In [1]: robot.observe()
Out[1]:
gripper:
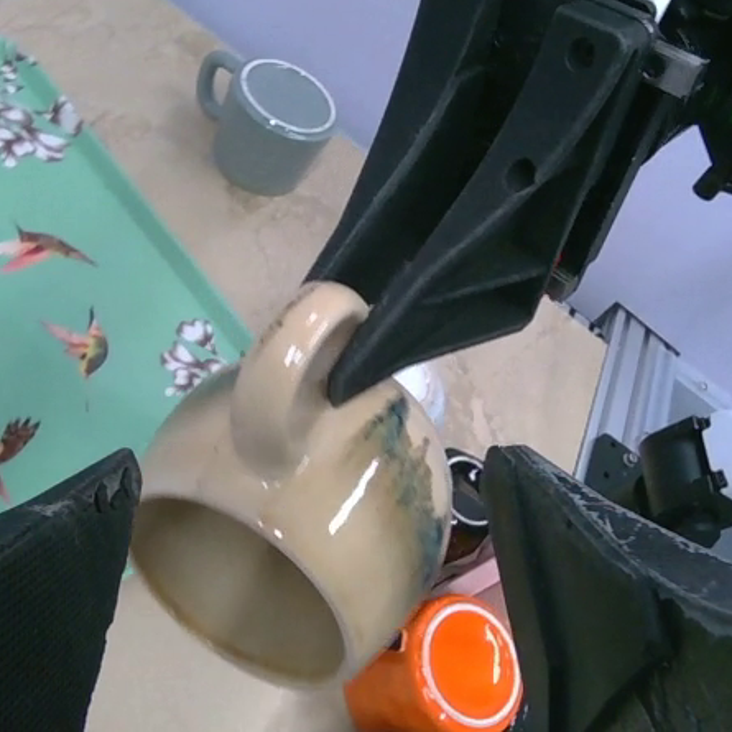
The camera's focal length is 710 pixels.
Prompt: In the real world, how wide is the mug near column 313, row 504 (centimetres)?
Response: Around 10.9 cm.

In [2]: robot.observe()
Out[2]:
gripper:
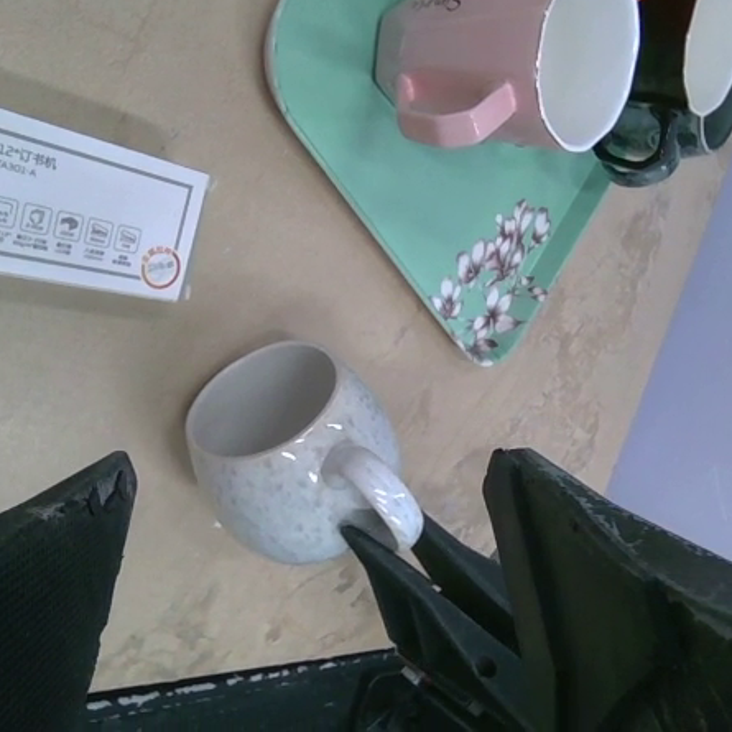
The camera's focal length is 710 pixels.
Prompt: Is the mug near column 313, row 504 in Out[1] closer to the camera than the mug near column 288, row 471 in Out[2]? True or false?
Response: True.

